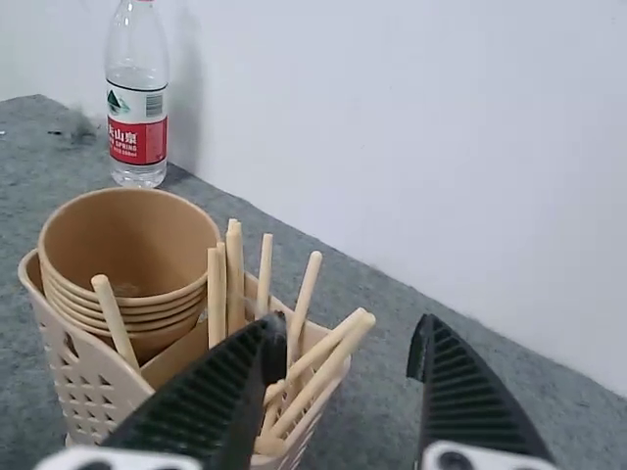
### Estimate depth: the surface at (128, 211).
a: 24 centimetres
b: 13 centimetres
a

### Measure the surface at (502, 446) to the surface at (462, 60), straight line.
a: 21 centimetres
b: 36 centimetres
c: 61 centimetres
d: 12 centimetres
b

### Camera-wise, the surface at (502, 446) or the surface at (588, 402), which is closer?
a: the surface at (588, 402)
b: the surface at (502, 446)
b

